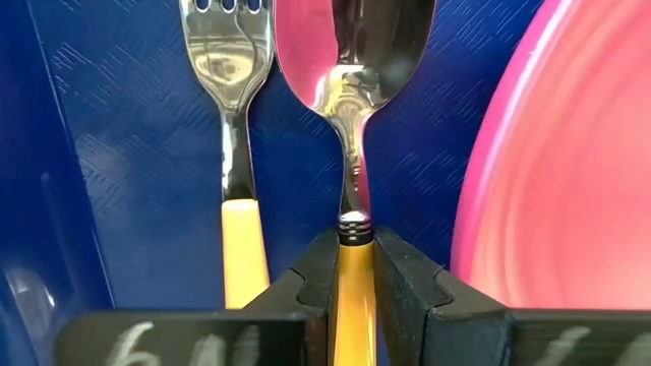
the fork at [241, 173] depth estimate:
4 in
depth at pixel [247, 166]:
4 in
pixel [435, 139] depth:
4 in
